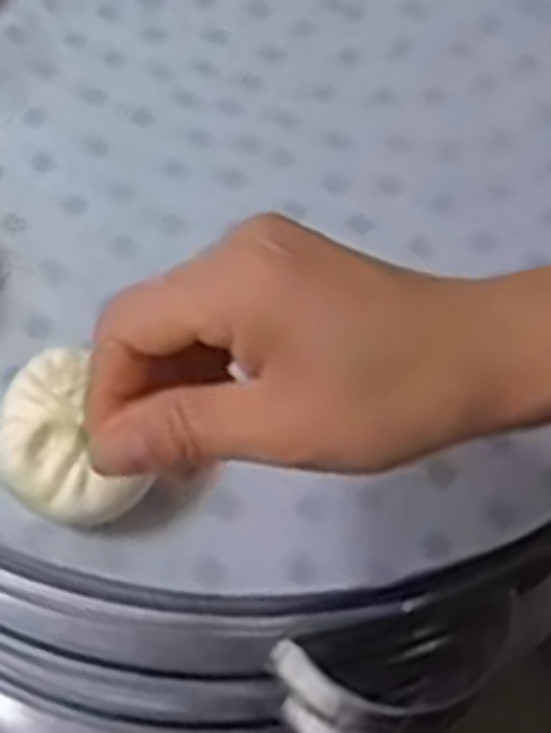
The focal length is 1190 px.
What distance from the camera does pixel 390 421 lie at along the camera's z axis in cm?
33.3

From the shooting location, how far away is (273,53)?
61.0cm

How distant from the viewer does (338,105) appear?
1.964 feet

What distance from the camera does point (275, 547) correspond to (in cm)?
49.0

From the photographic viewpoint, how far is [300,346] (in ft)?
1.068

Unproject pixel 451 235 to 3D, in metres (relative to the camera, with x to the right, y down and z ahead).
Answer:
(0.082, -0.062, 0.561)

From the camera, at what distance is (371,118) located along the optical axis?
1.952ft

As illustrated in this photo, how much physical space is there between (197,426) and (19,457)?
0.133m

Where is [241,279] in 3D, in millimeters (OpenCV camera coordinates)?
(-9, -24, 325)

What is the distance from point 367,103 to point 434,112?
0.111 feet

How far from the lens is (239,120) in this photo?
58.5 centimetres

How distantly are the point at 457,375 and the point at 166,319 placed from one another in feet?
0.266

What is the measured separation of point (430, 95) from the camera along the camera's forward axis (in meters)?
0.601

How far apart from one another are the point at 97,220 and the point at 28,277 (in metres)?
0.044

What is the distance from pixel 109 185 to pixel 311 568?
0.199 m

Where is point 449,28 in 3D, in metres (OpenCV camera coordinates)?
(0.095, -0.183, 0.633)

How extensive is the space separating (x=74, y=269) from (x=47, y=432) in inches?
4.17

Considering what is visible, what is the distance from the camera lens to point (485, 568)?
46.8cm
